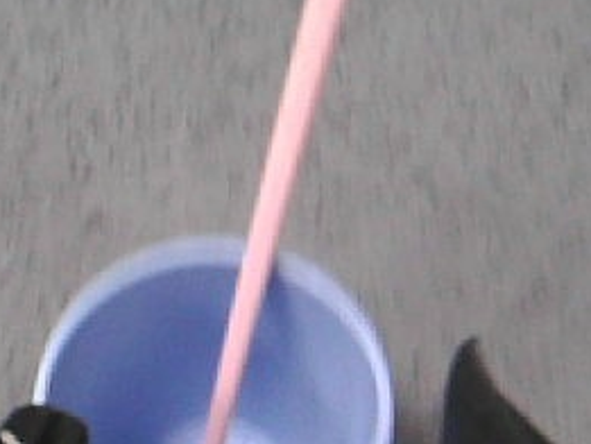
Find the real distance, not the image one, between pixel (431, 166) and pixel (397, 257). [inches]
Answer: ~1.5 inches.
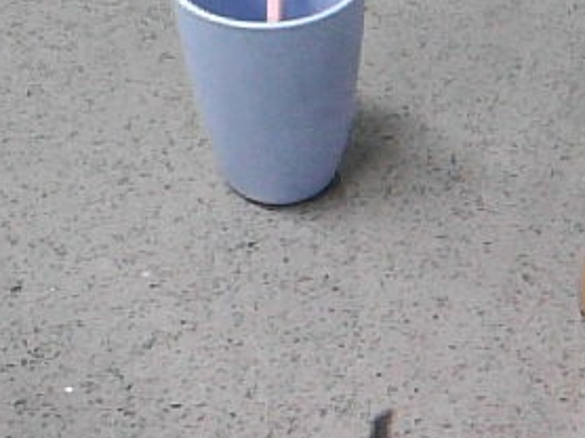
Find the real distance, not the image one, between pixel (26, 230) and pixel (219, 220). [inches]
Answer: ~3.3 inches.
